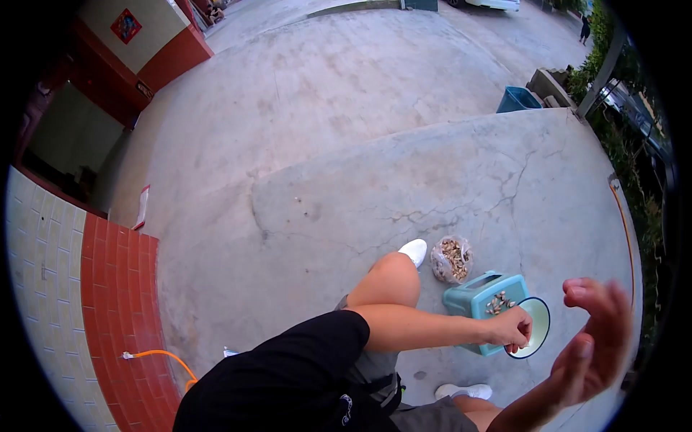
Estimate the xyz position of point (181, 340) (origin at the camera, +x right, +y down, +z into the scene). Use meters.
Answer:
(-1.065, 0.816, 0.993)

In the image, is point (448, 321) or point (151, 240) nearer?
point (448, 321)

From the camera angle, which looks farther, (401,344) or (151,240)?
(151,240)

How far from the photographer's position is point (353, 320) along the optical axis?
0.31m

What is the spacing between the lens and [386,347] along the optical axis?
1.094 ft

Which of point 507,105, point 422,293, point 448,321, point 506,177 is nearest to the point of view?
point 448,321

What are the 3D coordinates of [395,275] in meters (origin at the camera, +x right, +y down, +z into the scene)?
(0.098, 0.110, 0.396)

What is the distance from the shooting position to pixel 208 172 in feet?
5.12

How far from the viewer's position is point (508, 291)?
21.34 inches

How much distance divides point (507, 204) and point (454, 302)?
1.957 ft

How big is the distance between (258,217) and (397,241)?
724 mm

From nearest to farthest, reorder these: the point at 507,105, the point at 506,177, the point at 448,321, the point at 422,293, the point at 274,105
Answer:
the point at 448,321, the point at 422,293, the point at 506,177, the point at 507,105, the point at 274,105

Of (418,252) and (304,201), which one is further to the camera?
(304,201)

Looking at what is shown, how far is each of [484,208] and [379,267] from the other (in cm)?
77.5

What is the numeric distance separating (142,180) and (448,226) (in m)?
2.99

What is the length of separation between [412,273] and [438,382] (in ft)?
2.40

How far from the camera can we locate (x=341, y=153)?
3.822ft

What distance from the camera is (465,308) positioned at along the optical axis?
1.933 feet

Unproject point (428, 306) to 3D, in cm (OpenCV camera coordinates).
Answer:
(34.2, 36.3, 79.5)

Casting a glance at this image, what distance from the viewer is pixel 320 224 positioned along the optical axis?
1047mm

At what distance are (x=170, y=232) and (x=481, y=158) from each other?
215.7 centimetres

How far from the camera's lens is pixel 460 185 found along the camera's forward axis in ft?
3.16

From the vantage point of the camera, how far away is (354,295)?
0.42 m
